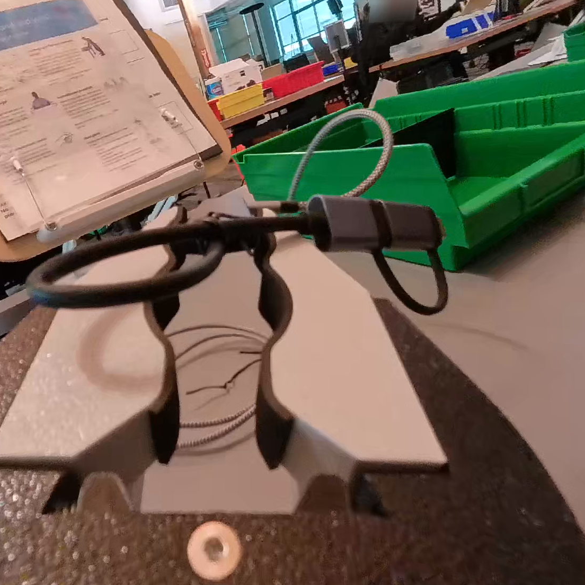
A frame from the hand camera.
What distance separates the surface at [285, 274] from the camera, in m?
0.10 m
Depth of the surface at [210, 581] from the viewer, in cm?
5 cm
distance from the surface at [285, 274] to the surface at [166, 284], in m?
0.03 m
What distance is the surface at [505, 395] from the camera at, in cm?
23 cm
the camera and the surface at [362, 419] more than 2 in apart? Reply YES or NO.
YES
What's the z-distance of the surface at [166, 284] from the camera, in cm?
9 cm
